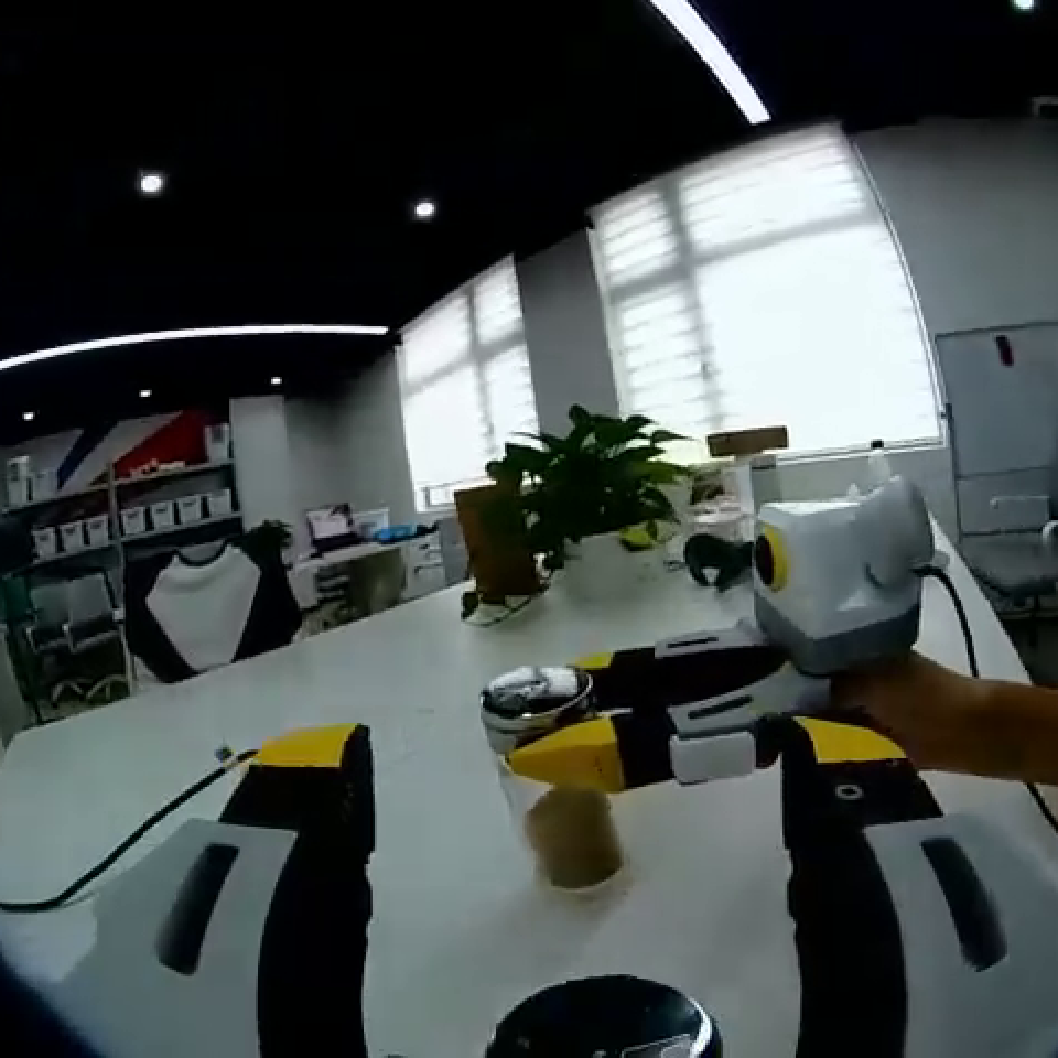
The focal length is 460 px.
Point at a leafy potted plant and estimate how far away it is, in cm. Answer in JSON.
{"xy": [589, 486], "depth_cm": 85.4}
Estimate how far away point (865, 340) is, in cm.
176.8
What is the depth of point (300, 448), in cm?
448.9
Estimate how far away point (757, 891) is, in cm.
18.8
